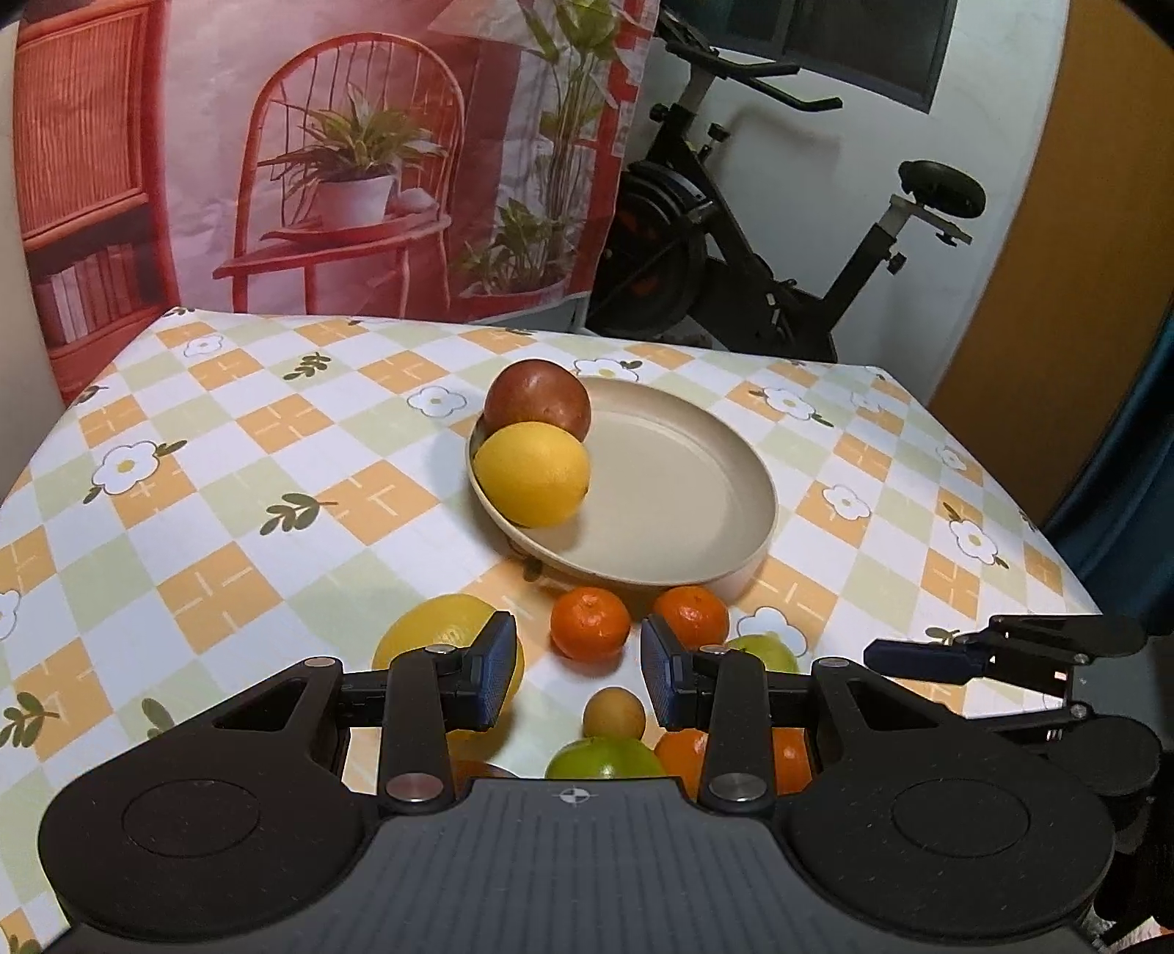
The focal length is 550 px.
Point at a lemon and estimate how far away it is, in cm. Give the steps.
Location: (532, 468)
Edges: (495, 433), (574, 512)
Size in the image = sqrt((574 - 495)^2 + (512 - 433)^2) = 112 px
True size: about 5.9 cm
Distance from the camera = focal length * true size / size in the image = 550 * 5.9 / 112 = 29.0 cm
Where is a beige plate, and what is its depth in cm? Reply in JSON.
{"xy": [679, 505], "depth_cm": 34.7}
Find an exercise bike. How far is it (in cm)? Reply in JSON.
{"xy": [658, 273], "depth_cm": 134.3}
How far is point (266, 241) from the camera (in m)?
0.662
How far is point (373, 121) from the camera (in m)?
0.664
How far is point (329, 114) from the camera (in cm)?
60.0
